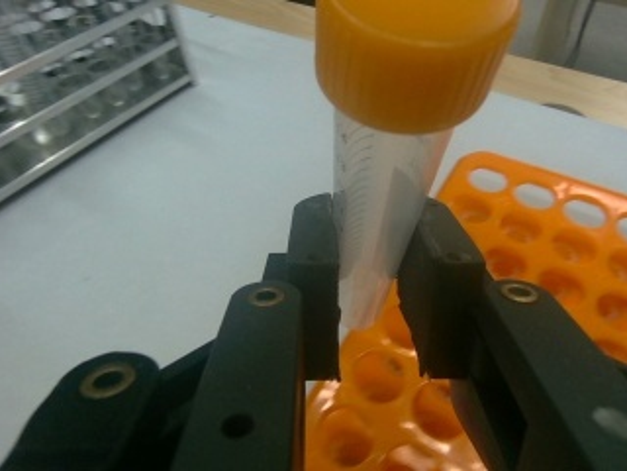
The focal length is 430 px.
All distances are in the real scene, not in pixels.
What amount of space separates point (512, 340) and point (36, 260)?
27.2 centimetres

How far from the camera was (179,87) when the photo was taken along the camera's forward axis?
0.351m

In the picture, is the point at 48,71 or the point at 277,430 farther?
the point at 48,71

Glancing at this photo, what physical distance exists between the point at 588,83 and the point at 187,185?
35.0 centimetres

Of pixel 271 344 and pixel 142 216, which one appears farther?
pixel 142 216

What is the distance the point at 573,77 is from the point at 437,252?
15.31 inches

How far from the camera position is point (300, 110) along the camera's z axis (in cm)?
33.0

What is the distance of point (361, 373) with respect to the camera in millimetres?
146

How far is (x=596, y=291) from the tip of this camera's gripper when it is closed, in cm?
10.6

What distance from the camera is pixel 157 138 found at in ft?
1.047

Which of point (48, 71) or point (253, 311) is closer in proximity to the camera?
point (253, 311)

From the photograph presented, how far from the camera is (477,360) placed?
2.99 inches

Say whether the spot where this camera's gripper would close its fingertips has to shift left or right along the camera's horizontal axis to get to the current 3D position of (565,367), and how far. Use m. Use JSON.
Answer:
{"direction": "right", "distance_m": 0.019}

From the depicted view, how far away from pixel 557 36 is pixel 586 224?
1463mm

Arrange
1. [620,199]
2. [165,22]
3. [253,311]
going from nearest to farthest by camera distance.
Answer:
1. [253,311]
2. [620,199]
3. [165,22]

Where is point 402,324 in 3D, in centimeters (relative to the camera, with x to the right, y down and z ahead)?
(3.3, 3.3, 15.6)

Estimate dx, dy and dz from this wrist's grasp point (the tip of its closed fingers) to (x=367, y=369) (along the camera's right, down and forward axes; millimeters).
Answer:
(4, 40, 35)

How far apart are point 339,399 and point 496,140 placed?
225 millimetres

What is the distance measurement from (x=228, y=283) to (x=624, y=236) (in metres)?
0.192

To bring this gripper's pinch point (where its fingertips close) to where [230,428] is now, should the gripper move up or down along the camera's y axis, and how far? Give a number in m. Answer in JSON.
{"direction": "down", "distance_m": 0.016}

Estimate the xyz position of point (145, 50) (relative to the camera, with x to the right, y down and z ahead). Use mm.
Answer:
(-122, -136, 317)

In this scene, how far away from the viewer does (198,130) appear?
323 mm

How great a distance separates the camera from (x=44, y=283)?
0.244 meters

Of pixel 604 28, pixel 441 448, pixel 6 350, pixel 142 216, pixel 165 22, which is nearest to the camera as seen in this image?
pixel 441 448

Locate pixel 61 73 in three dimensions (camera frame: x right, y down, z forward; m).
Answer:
(-0.166, -0.107, 0.289)

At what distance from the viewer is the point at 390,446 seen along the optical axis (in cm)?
13.1

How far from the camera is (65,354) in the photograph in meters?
0.215
